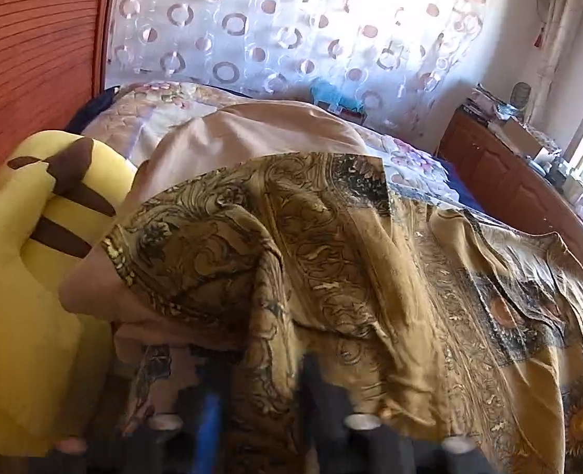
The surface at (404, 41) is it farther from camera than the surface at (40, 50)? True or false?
true

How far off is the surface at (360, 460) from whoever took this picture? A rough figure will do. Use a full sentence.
From where the picture was taken, the surface at (360, 460) is about 59 mm away.

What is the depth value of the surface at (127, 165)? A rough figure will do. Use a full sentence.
From where the picture was taken, the surface at (127, 165) is about 360 mm away.

